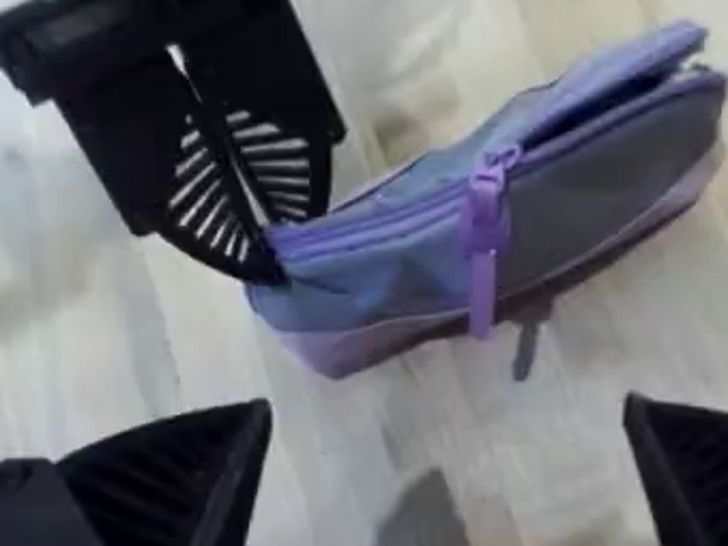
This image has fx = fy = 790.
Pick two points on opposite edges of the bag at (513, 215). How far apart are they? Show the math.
True span: about 20.4 cm
Edge pixels: (283, 339), (722, 103)
Span in pixels = sqrt((722 - 283)^2 + (339 - 103)^2) = 498 px
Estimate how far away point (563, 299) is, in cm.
37.0
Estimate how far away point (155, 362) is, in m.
0.41
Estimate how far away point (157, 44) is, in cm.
25.0
